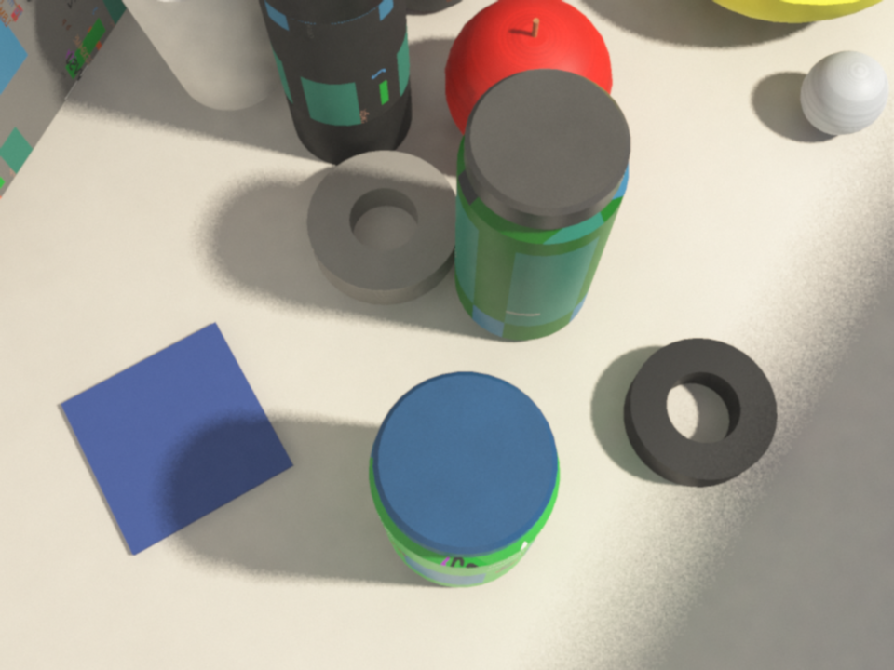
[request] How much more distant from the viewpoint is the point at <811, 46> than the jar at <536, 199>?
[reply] About 17.7 cm further away.
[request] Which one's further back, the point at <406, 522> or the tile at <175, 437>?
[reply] The more distant is the tile at <175, 437>.
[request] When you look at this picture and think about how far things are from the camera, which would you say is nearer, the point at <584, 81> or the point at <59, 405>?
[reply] The point at <584, 81> is nearer.
